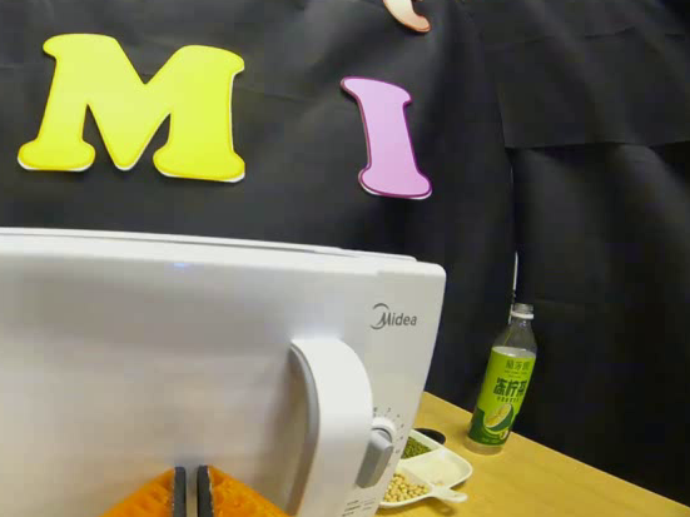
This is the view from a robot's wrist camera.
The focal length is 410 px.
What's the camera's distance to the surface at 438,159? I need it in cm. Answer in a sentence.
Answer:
The depth is 81.6 centimetres.
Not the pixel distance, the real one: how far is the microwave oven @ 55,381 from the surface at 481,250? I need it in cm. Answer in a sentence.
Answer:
It's about 86.7 centimetres.
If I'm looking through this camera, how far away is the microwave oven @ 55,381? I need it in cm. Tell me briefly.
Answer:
10.0 centimetres or so.
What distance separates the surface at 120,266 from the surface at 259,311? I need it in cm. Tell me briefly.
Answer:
Roughly 5.3 centimetres in a straight line.
